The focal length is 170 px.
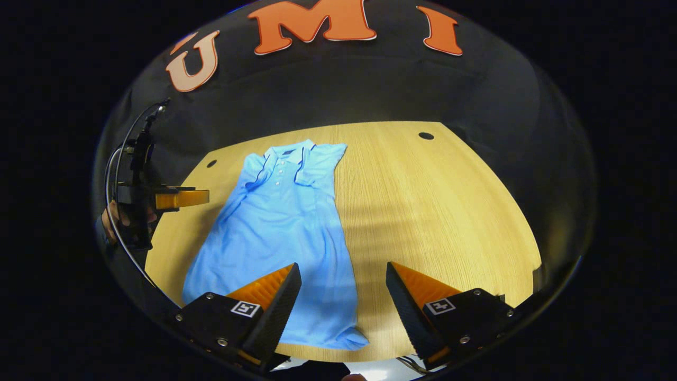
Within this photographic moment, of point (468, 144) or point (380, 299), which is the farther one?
point (468, 144)

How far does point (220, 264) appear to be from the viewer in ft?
0.765

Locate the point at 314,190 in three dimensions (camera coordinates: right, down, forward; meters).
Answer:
(-0.051, -0.009, 0.347)

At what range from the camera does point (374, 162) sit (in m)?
0.405

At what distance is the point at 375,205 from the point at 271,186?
0.246 meters

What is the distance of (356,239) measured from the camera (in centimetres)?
26.2

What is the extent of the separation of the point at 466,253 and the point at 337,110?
59.5cm

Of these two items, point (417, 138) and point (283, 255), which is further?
point (417, 138)

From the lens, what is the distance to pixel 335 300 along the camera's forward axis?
0.188 m

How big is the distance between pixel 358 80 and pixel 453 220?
1.662ft

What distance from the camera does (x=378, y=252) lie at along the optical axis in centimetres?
24.0

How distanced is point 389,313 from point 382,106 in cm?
64.1

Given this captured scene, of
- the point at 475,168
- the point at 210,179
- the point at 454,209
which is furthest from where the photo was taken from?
the point at 210,179

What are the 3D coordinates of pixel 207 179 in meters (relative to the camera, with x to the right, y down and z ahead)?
(-0.470, -0.063, 0.470)

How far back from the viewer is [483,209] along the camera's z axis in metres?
0.253

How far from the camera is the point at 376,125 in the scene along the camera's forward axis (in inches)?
22.20

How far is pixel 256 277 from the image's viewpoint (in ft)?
0.721

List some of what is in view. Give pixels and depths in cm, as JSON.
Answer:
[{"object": "shirt", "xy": [280, 222], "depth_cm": 29.8}]
